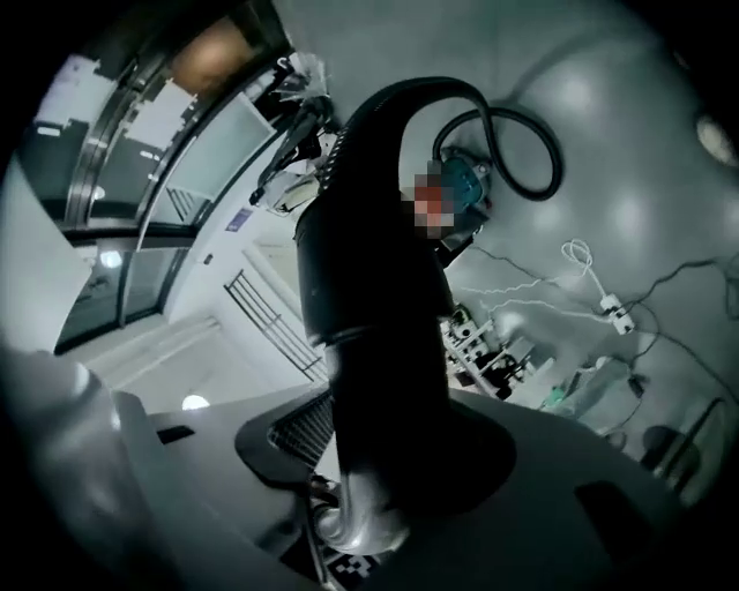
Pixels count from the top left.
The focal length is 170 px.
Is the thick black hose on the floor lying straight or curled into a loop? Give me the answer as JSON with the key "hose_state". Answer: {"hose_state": "curled into a loop"}
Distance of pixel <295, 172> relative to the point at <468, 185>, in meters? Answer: 2.12m
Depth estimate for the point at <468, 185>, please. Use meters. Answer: 0.80m
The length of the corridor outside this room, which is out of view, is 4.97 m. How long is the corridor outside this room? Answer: The corridor outside is 4.97 m long.
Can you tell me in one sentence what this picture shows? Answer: It's a dim fisheye view of an indoor room with a smooth grey floor, where a thick black tube or arm fills the middle, with a looping hose, cables and assorted items on the floor and glass-paned windows or doors to the left.
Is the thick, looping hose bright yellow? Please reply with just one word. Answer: Black
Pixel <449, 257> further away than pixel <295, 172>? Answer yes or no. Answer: No
